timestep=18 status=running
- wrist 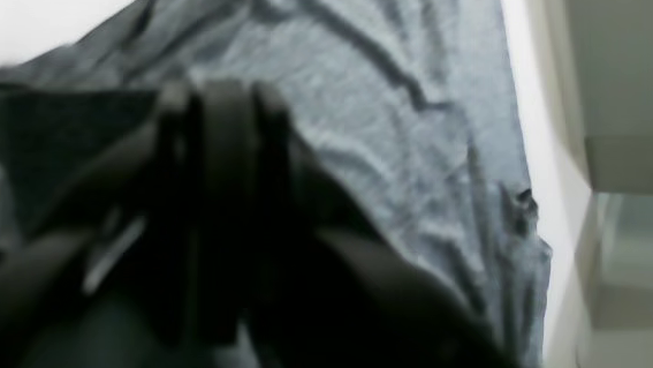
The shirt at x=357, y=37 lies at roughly 400 millimeters from the camera.
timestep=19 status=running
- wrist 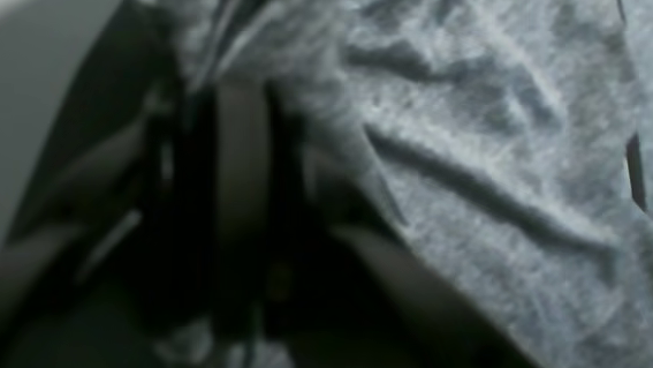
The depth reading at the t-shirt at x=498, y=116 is 285 millimeters.
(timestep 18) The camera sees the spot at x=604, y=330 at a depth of 896 millimeters.
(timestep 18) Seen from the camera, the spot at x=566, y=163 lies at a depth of 814 millimeters.
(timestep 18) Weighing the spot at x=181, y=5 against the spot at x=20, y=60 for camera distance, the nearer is the spot at x=20, y=60.
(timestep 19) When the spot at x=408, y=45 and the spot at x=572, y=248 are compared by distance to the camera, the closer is the spot at x=408, y=45.
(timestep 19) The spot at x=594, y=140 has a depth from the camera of 335 millimeters.
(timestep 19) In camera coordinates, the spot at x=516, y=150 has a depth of 297 millimeters.
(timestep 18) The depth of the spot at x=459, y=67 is 512 millimeters.
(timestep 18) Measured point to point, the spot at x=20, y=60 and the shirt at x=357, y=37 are 234 millimeters apart.
